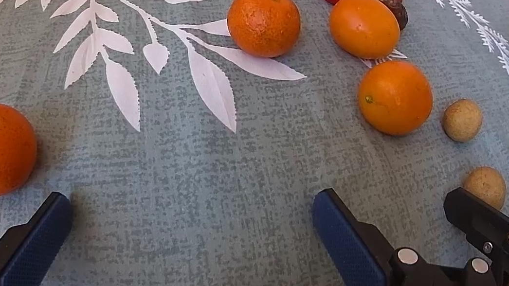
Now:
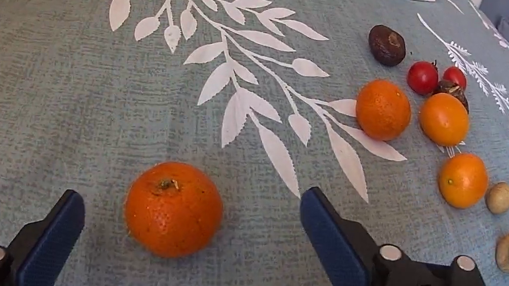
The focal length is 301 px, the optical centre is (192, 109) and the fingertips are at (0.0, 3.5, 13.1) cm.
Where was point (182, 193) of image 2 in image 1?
out of view
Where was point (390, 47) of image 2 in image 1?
out of view
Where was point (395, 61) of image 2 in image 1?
out of view
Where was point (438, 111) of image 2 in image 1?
[349, 14]
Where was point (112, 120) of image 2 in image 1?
out of view
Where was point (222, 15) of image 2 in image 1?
out of view
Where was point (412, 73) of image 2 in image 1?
out of view
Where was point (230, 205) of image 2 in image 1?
[62, 145]
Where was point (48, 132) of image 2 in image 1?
out of view
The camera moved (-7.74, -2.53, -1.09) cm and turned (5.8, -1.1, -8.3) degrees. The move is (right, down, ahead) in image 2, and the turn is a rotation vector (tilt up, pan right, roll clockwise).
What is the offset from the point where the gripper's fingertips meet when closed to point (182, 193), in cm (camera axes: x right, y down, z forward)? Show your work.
Match in image 1: out of view, so can't triangulate
Depth by eye ≈ 10.5 cm
Right of the camera = (x − centre x) × depth / focal length = (182 − 192) × 10.5 / 301 = -0.3 cm
Down from the camera = (y − centre y) × depth / focal length = (193 − 109) × 10.5 / 301 = 2.9 cm
From the fingertips = (right, down, depth) − fingertips = (-0.3, 2.9, 10.5) − (0.0, 3.5, 13.1) = (-0.3, -0.6, -2.6) cm
Between the fingers? maybe
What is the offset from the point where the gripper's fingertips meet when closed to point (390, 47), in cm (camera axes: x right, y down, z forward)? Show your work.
Match in image 1: out of view, so can't triangulate
Depth by eye ≈ 20.7 cm
Right of the camera ≈ 16.6 cm
Down from the camera ≈ -5.1 cm
From the fingertips = (right, down, depth) − fingertips = (16.6, -5.1, 20.7) − (0.0, 3.5, 13.1) = (16.6, -8.6, 7.6) cm
Between the fingers? no
